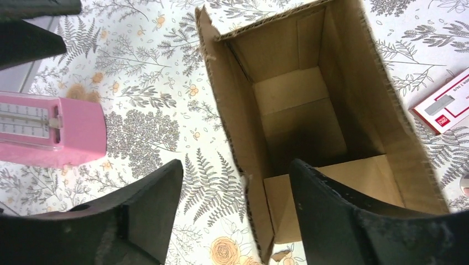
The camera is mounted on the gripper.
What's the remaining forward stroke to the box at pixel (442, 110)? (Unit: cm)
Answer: 10.1
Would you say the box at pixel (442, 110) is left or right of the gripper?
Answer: right
